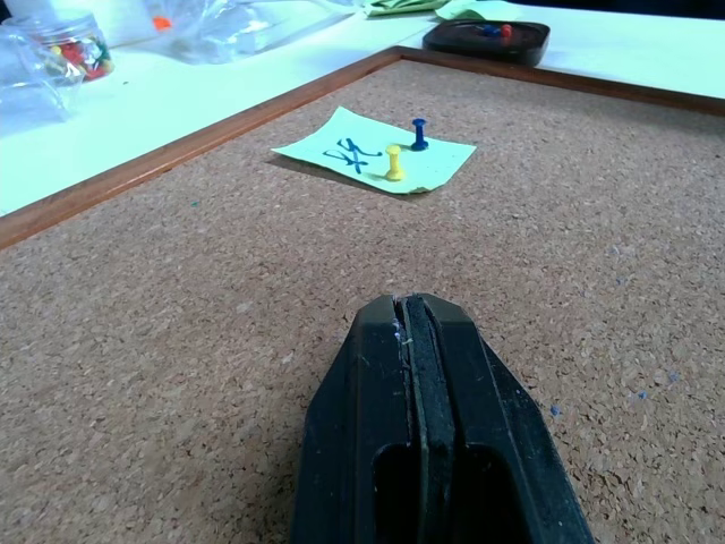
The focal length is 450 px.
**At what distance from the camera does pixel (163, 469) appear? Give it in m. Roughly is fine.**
0.10 m.

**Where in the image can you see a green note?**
(375, 150)

